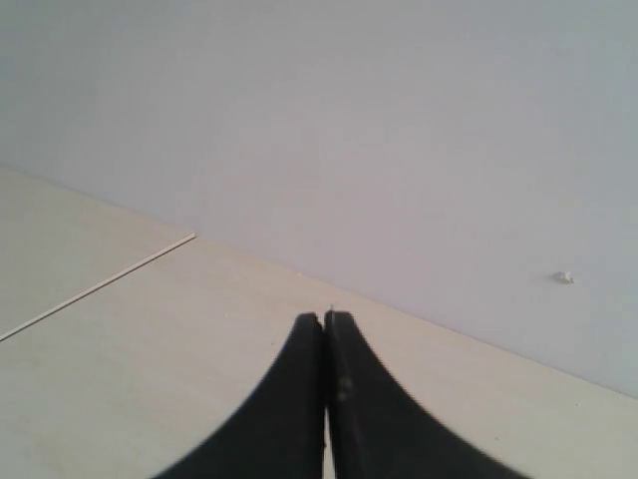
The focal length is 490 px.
Less than 40 centimetres from the camera: is that where the light grey wall at pixel column 380, row 131 is?
nope
Less than 21 centimetres from the camera: is that where the pale bench at pixel column 119, row 340 is?
nope
Less than 50 centimetres from the camera: is that where the spot at column 355, row 206 is?
nope
Less than 9.7 centimetres from the camera: is that where the spot at column 229, row 459 is?
yep
